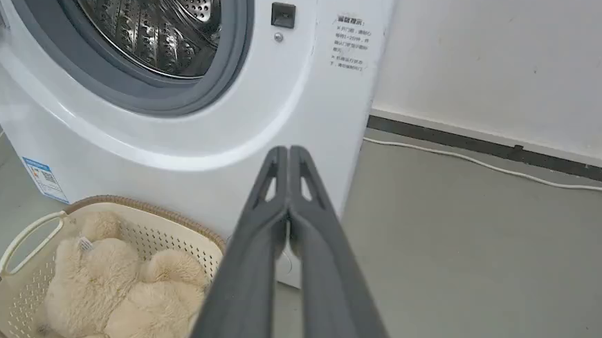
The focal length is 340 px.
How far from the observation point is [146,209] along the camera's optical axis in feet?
1.77

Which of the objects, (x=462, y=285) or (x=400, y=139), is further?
(x=400, y=139)

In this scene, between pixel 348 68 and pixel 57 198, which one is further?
pixel 57 198

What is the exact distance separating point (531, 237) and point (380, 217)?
1.037ft

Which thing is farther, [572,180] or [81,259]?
[572,180]

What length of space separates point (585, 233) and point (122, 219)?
940 mm

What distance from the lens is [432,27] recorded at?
0.75 metres

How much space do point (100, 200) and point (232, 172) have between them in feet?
0.86

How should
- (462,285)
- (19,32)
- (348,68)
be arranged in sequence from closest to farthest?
(348,68) → (19,32) → (462,285)

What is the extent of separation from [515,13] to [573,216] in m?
0.47

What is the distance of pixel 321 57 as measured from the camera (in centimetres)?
30.0

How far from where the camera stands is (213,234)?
508mm

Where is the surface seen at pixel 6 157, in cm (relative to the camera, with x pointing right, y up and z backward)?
(-73.8, 2.5, -78.8)

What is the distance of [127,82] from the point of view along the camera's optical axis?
18.22 inches

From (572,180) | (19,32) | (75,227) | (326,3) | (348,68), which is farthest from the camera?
(572,180)

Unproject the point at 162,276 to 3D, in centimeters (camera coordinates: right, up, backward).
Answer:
(-21.5, -16.6, -52.4)

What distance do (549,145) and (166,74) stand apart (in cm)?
89.4

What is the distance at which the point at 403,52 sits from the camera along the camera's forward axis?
80.6cm

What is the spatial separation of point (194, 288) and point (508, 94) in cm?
79.1

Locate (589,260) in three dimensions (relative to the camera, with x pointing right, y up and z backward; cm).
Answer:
(58.2, -18.4, -71.9)

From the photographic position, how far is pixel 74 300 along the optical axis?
1.457ft

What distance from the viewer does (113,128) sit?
0.49 meters

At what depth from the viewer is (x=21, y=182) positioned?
739 mm
